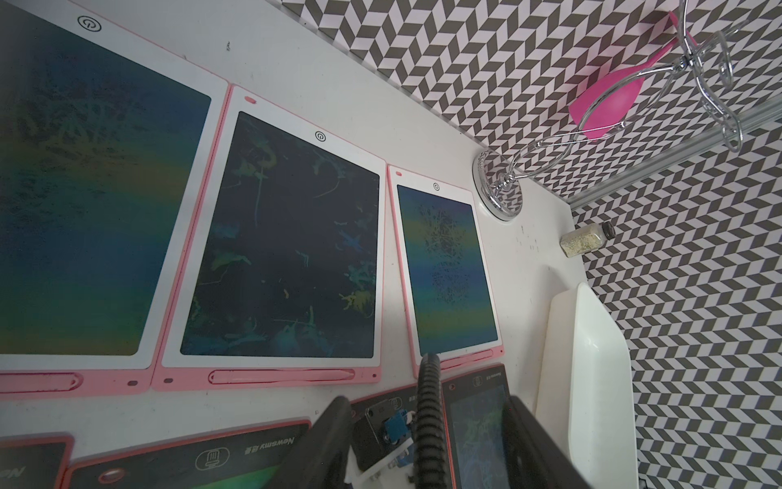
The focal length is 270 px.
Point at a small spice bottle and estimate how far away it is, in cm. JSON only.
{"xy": [590, 236], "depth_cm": 68.0}
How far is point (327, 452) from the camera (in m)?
0.068
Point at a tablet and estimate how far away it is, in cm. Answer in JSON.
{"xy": [452, 316], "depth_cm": 41.1}
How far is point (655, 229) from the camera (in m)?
0.730
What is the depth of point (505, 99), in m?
0.553
